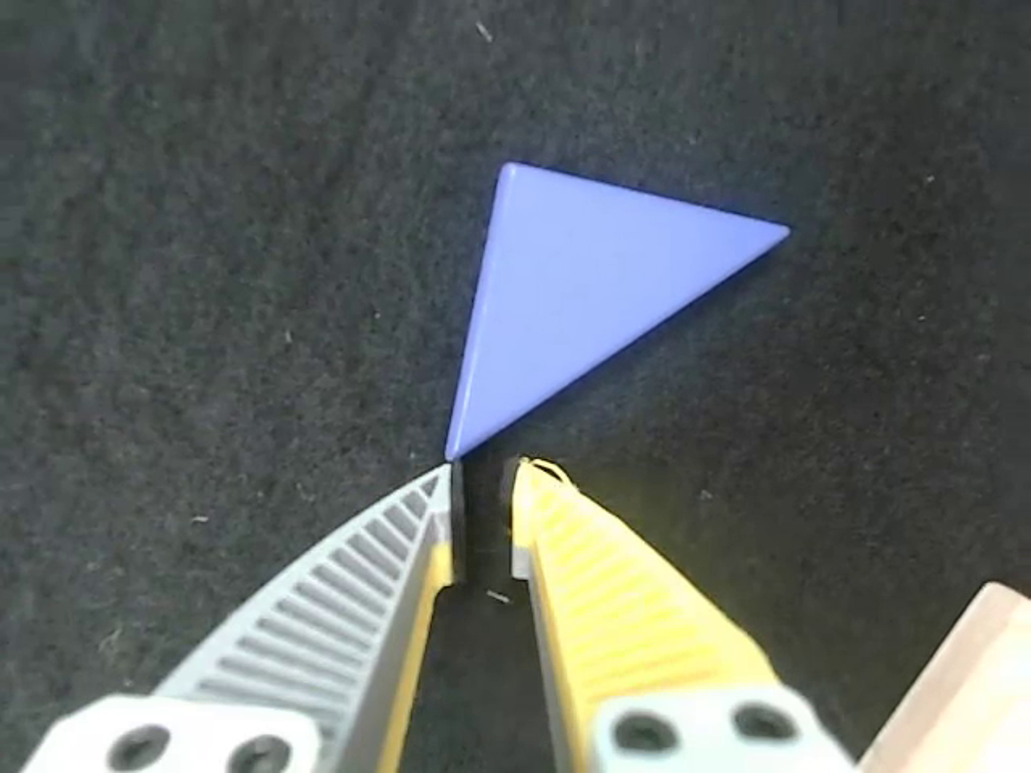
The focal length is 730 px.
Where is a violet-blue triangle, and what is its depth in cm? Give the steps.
Position in the image: (588, 292)
Edges: (501, 170), (620, 348)
Apparent size = sqrt((620 - 501)**2 + (348 - 170)**2) = 214 px
Real size ~ 3.5 cm
Depth = focal length * real size / apparent size = 730 * 3.5 / 214 = 11.9 cm
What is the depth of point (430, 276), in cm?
12.3
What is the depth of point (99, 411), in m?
0.12
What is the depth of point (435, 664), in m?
0.13
